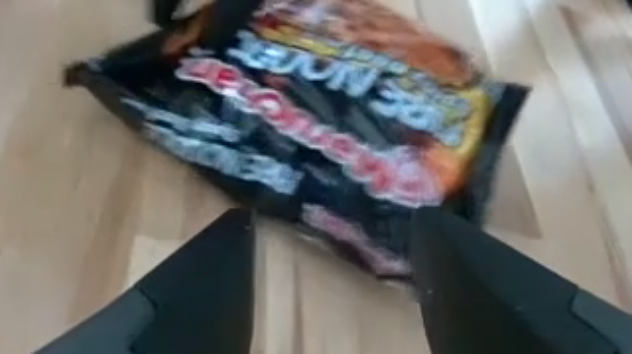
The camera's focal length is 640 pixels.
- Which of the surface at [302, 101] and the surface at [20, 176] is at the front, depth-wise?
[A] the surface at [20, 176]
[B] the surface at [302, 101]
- [A] the surface at [20, 176]
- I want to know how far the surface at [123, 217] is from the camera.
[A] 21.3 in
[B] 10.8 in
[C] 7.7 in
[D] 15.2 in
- [C] 7.7 in
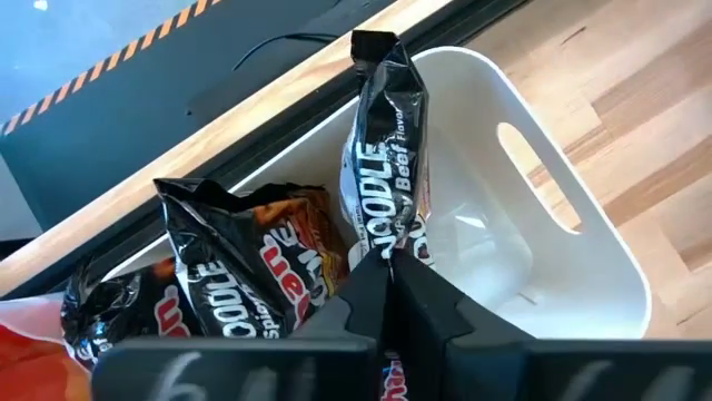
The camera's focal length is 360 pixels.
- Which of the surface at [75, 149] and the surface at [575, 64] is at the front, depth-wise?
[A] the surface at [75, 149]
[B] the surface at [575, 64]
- [B] the surface at [575, 64]
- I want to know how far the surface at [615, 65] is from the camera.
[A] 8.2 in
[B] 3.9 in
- [A] 8.2 in
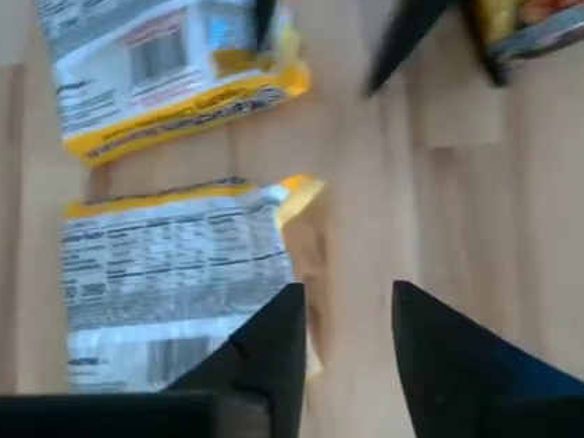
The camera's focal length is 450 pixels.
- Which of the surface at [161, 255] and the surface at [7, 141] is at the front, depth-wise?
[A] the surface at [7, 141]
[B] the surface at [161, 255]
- [B] the surface at [161, 255]
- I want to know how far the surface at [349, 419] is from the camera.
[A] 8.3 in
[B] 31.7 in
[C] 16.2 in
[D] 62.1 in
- [A] 8.3 in
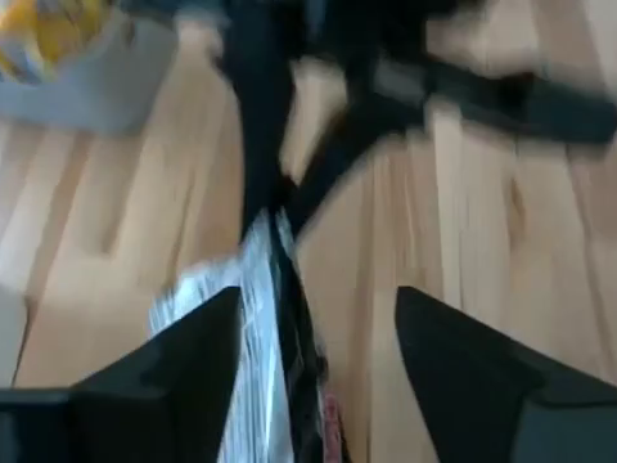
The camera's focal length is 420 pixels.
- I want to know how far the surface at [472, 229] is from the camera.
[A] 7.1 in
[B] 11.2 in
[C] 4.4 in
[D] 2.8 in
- [B] 11.2 in
